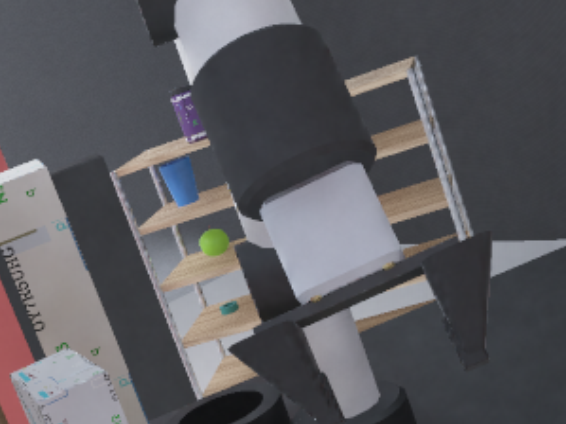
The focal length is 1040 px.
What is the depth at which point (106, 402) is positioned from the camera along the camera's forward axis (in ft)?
1.77

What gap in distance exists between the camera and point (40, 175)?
0.80m

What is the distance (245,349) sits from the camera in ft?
1.45

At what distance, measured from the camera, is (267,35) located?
46.7 cm

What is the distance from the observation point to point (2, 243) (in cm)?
79.5
